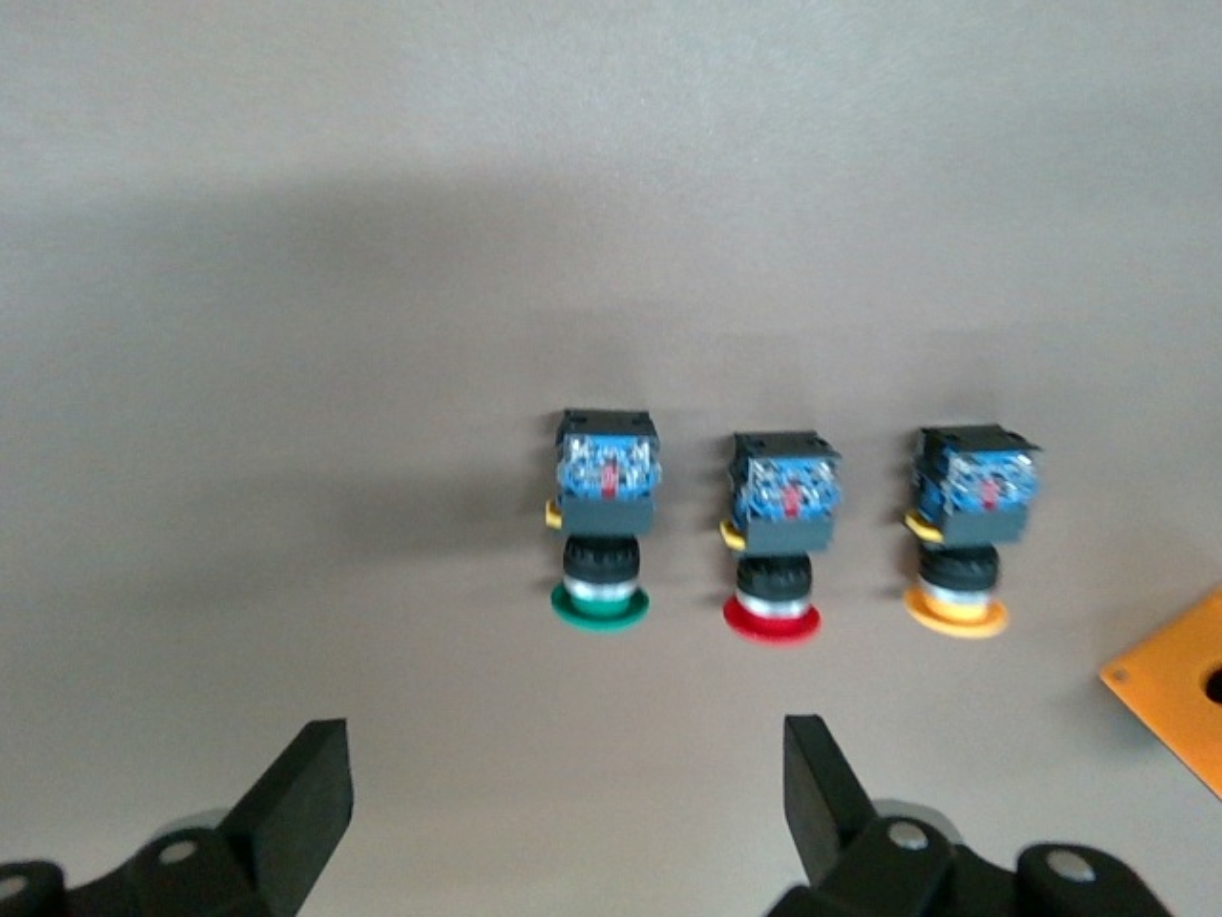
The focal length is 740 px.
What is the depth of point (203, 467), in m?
0.271
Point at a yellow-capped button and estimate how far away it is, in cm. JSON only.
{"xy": [972, 526], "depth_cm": 27.0}
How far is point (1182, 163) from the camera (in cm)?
24.9
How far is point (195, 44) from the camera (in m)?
0.218
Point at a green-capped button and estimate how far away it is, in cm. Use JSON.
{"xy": [606, 518], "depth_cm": 26.0}
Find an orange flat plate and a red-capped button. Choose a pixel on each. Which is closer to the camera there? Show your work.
Orange flat plate: at (1175, 717), depth ≈ 30.4 cm
Red-capped button: at (781, 533), depth ≈ 26.7 cm
Comparison: 26.7 < 30.4
Closer: red-capped button
